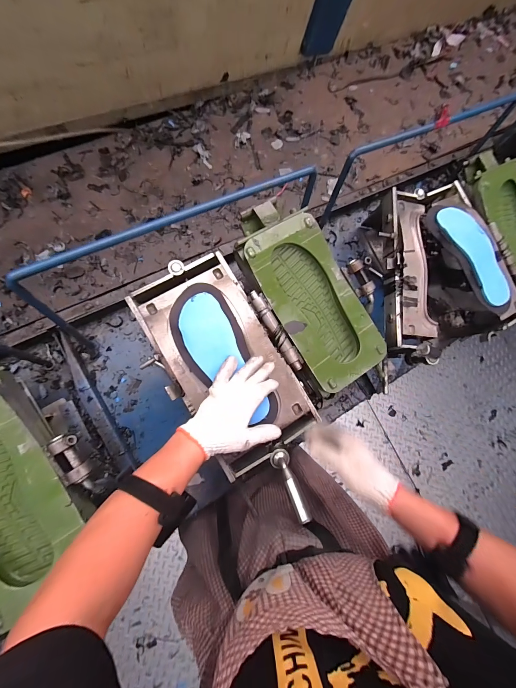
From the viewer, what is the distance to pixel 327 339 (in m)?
0.565

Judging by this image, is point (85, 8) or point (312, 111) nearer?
point (85, 8)

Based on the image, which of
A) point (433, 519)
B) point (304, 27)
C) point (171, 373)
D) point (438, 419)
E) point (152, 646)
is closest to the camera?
point (433, 519)

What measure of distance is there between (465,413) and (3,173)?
2.360 m

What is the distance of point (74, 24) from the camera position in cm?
56.1

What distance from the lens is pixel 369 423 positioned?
1.484 meters

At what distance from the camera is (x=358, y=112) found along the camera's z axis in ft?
2.989

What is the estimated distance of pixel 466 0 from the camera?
99.0 centimetres

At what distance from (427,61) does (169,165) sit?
104.3cm

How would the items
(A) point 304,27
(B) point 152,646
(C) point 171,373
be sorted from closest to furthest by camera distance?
(C) point 171,373 → (A) point 304,27 → (B) point 152,646

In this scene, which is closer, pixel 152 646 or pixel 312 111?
pixel 312 111

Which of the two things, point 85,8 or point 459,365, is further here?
point 459,365

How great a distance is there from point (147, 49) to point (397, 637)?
1.109 m

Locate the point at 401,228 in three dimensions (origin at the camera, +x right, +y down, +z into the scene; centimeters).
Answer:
(32.8, -26.4, 61.7)

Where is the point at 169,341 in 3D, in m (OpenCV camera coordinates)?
(-0.152, -0.004, 0.468)

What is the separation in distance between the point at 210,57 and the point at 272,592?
1154 mm

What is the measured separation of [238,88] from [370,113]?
1.473ft

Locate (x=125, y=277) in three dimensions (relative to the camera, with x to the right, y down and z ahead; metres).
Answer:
(-0.358, -0.180, 0.729)

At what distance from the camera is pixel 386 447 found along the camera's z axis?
1.484 m

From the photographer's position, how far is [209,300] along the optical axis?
0.472m

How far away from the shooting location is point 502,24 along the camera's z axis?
1.096m

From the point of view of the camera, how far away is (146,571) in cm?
114.5

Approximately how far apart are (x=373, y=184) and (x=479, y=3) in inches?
37.98
